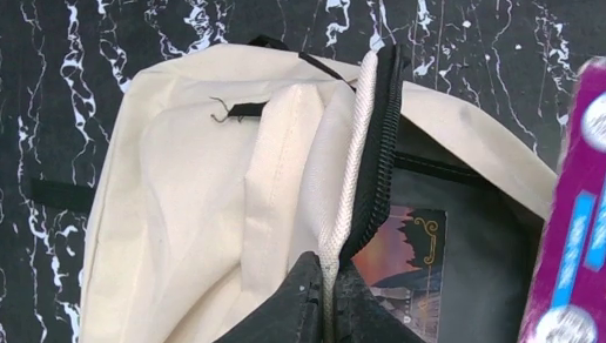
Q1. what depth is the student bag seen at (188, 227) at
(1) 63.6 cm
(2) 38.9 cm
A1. (2) 38.9 cm

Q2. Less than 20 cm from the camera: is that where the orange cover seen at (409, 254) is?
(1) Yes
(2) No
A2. (2) No

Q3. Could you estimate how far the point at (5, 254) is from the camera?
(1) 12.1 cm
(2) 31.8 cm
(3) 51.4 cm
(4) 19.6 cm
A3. (3) 51.4 cm

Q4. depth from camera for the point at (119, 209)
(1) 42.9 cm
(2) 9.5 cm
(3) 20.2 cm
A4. (1) 42.9 cm

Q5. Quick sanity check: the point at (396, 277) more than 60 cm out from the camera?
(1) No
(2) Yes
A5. (1) No

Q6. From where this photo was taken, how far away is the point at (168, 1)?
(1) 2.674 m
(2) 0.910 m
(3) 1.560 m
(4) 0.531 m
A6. (4) 0.531 m

